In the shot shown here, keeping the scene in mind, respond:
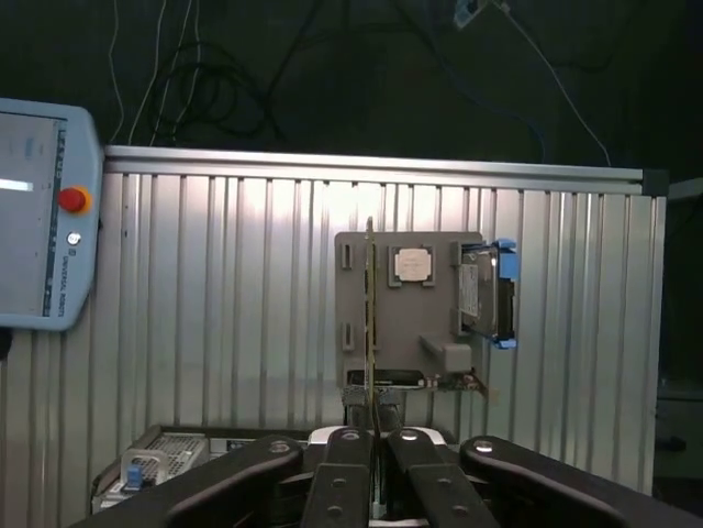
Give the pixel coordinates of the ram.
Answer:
(369,292)

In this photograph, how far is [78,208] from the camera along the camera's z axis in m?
0.551

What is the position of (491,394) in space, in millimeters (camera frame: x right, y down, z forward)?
(160, 141, 489)

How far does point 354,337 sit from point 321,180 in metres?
0.222

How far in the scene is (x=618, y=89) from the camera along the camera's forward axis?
58.74 inches

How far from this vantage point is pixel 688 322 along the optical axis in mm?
1466

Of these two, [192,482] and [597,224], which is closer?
[192,482]

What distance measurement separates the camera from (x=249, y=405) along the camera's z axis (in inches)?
23.69

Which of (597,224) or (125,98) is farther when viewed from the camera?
(125,98)

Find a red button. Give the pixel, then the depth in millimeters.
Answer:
(73, 199), 545 millimeters

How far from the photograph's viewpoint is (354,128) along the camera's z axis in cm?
141.9

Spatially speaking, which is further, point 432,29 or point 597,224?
point 432,29

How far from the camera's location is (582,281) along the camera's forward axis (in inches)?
24.42

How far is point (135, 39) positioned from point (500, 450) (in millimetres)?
1711

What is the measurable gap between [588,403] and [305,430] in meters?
0.408

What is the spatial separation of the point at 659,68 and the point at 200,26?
1.586 meters

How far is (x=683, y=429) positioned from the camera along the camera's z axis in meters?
1.118

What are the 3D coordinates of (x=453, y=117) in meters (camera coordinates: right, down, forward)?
(0.344, -0.509, 1.442)

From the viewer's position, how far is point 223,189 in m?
0.602
